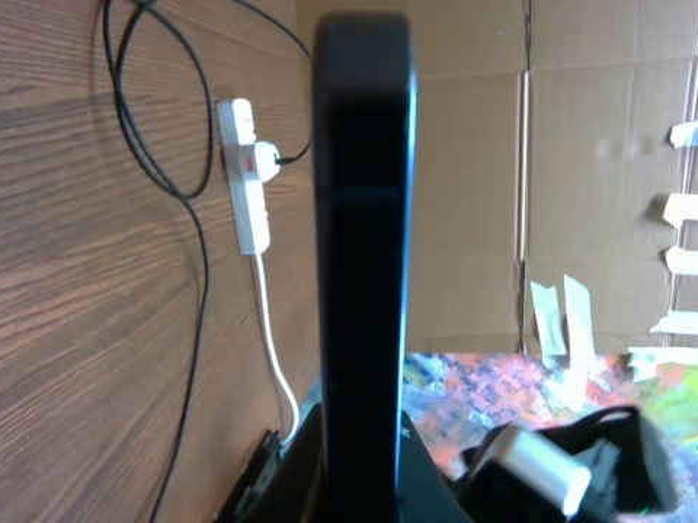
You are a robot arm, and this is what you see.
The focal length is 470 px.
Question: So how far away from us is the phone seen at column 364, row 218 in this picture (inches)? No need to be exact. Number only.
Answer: 2

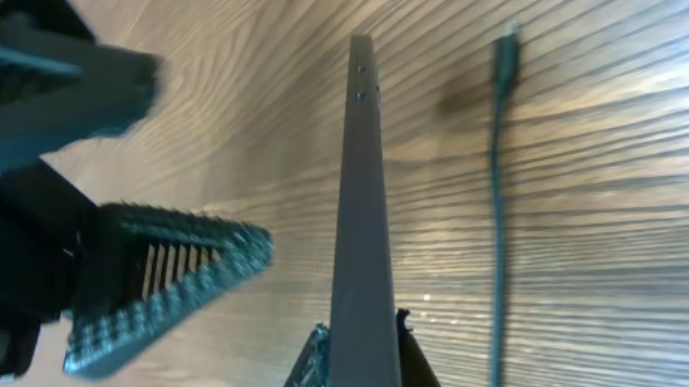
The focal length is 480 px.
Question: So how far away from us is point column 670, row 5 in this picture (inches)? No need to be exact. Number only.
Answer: 6

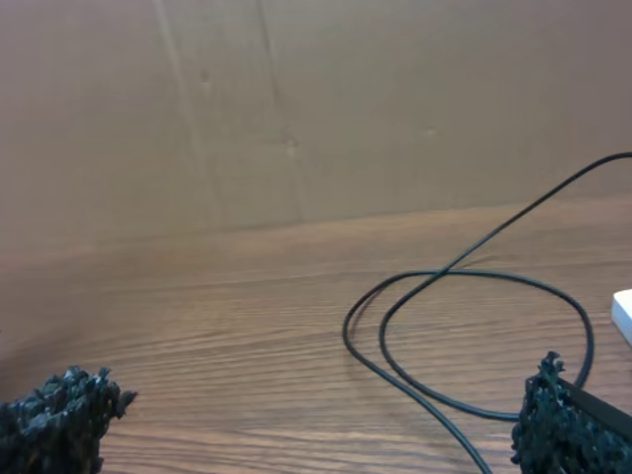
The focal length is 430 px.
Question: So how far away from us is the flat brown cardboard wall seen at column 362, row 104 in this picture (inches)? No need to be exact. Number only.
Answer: 23

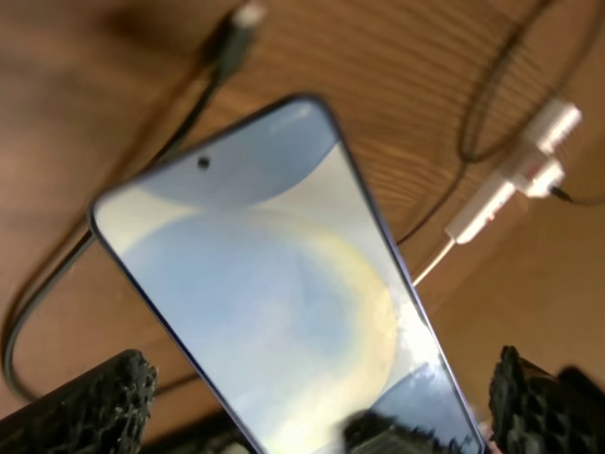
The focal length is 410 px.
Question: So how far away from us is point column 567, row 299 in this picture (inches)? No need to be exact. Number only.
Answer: 30

